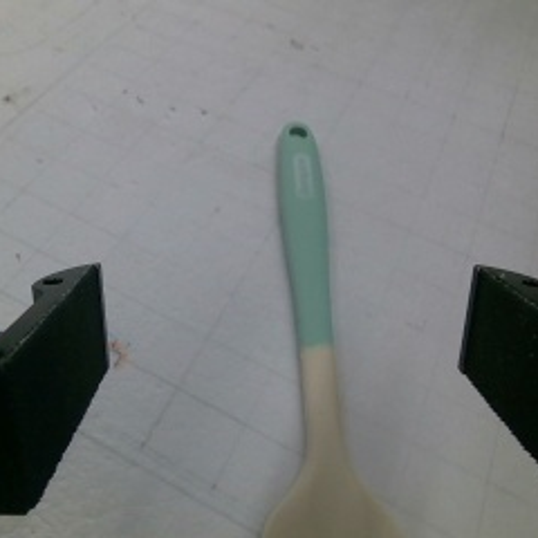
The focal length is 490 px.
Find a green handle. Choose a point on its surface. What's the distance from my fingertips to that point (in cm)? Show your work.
Where the fingertips would meet: pixel (282, 296), depth ≈ 11.2 cm
Green handle: pixel (301, 198), depth ≈ 19.2 cm
Ahead = object depth − fingertip depth = 19.2 − 11.2 = 8.0 cm
Right of the fingertips ≈ 1.5 cm
Down from the fingertips ≈ -3.4 cm
Straight-line distance = √(ahead² + right² + down²) = √(8.0² + 1.5² + (-3.4)²) = 8.8 cm
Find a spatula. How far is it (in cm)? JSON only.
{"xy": [328, 507], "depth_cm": 13.4}
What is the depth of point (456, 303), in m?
0.177
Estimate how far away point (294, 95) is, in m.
0.233
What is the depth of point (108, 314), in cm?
16.5
